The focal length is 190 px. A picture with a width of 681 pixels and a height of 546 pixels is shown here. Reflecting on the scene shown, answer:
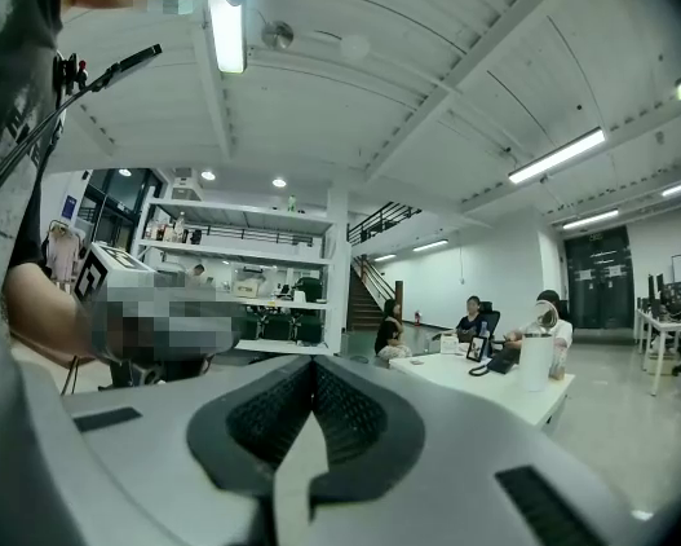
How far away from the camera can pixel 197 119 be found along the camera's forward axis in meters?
1.447

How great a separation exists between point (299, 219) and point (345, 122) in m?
1.188

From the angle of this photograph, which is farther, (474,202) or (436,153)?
(474,202)

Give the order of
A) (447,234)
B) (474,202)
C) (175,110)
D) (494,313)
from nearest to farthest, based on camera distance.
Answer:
(175,110)
(494,313)
(474,202)
(447,234)

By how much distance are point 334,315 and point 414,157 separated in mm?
2255

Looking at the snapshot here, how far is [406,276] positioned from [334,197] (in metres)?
4.685

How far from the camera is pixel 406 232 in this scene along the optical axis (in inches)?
191.18

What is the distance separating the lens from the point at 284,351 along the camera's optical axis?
1.630m

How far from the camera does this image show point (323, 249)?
2464mm

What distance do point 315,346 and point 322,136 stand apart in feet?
7.633

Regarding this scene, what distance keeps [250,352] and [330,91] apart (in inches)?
116.84

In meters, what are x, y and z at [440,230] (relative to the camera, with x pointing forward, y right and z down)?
(4.807, 2.624, -1.062)

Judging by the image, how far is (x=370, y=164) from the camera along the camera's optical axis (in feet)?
8.143

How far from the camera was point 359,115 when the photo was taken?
1.656 metres

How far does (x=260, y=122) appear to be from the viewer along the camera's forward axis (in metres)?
1.677

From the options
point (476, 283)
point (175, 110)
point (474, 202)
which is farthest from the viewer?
point (476, 283)

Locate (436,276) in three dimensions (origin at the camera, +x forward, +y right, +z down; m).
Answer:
(5.371, 2.742, 0.116)

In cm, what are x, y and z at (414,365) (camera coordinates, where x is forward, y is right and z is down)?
(103.8, 42.3, 52.4)

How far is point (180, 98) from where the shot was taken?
1.114 m

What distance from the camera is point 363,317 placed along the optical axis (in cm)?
499.3

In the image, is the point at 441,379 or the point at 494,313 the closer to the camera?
the point at 441,379

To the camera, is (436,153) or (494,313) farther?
(494,313)

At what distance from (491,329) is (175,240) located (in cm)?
382.9
